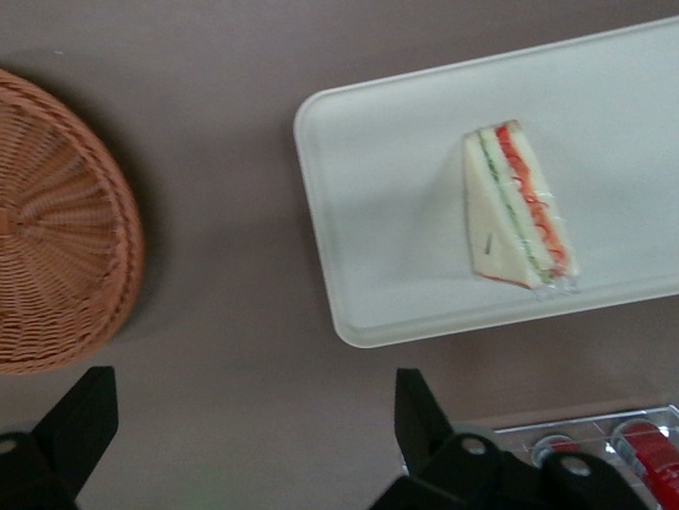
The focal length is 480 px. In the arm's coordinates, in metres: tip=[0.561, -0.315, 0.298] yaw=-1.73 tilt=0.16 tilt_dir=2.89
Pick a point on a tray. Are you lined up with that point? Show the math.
Tray: at (390, 204)
Spot straight below the gripper: (284, 177)
Error right in the image: about 0.100 m
Error up in the image: about -0.026 m
Image right, in the arm's axes = (cos(yaw), sin(yaw)) = (cos(-1.73), sin(-1.73)) = (-0.159, -0.987)
Image up, in the arm's axes = (-sin(yaw), cos(yaw)) = (0.987, -0.159)
Move = error right * image right + error up * image up = 0.100 * (-0.159, -0.987) + (-0.026) * (0.987, -0.159) = (-0.042, -0.095) m
New position = tip + move = (0.561, -0.315) + (-0.042, -0.095) = (0.519, -0.410) m
Length of the move = sqrt((-0.042)^2 + (-0.095)^2) = 0.104 m
Lined up (within 0.02 m)? 0.104 >= 0.02, so no
